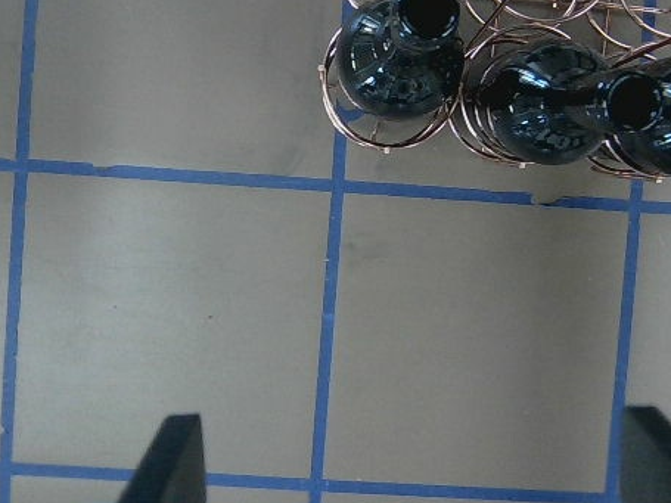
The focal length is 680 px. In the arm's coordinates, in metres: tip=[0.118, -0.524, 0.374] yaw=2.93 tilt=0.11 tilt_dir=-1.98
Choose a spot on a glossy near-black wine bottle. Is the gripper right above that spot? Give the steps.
Glossy near-black wine bottle: pixel (413, 30)
Spot straight below the gripper: (362, 257)
Error right in the image ~ 0.016 m
Error up in the image ~ 0.119 m
Image right, in the arm's axes = (cos(yaw), sin(yaw)) = (cos(2.93), sin(2.93)) = (-0.978, 0.210)
Image up, in the arm's axes = (-sin(yaw), cos(yaw)) = (-0.210, -0.978)
Move = error right * image right + error up * image up = 0.016 * (-0.978, 0.210) + 0.119 * (-0.210, -0.978) = (-0.041, -0.113) m
Goal = tip + move = (0.118, -0.524) + (-0.041, -0.113) = (0.077, -0.637) m
Length of the move = sqrt((-0.041)**2 + (-0.113)**2) = 0.120 m
Lined up (within 0.02 m)? 0.120 >= 0.02, so no
